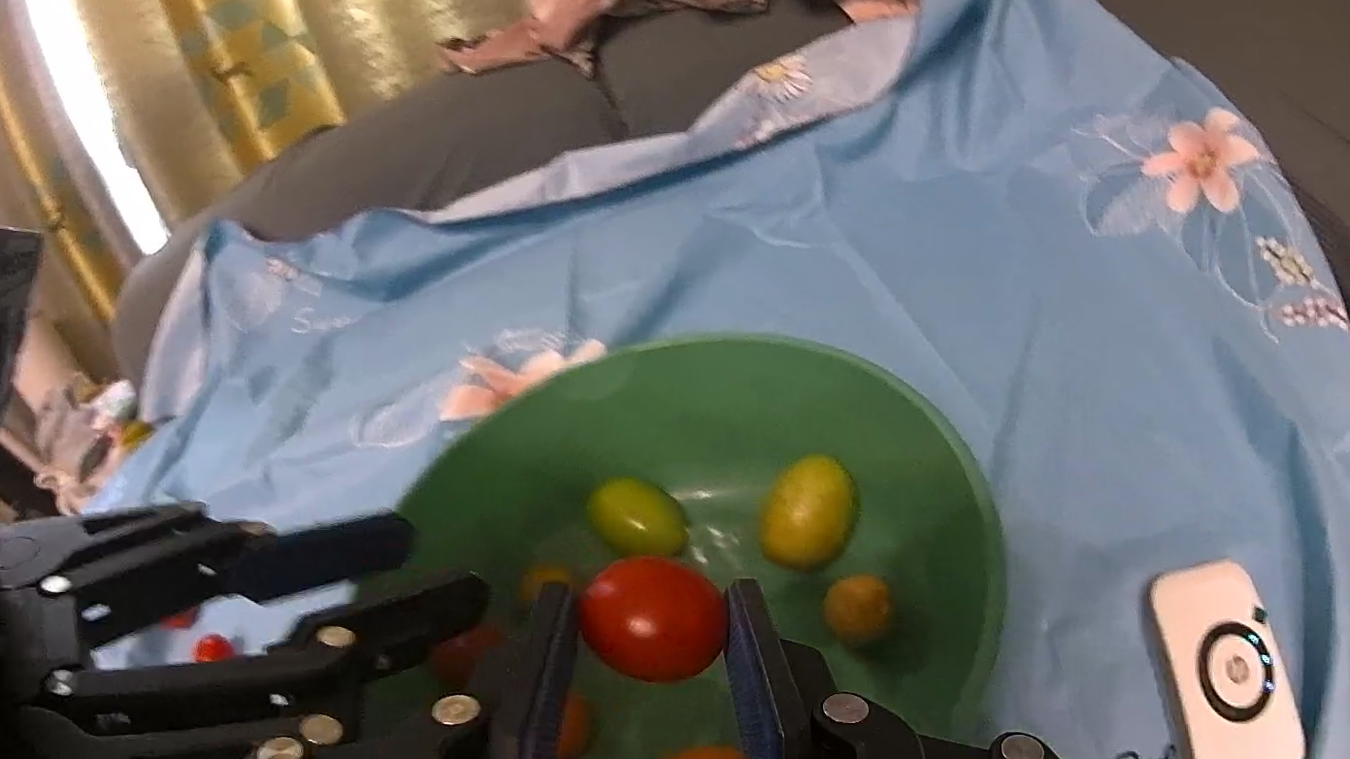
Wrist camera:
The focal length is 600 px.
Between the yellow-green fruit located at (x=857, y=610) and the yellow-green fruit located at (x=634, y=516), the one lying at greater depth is the yellow-green fruit located at (x=634, y=516).
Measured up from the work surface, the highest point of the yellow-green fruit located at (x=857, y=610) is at 1 inch.
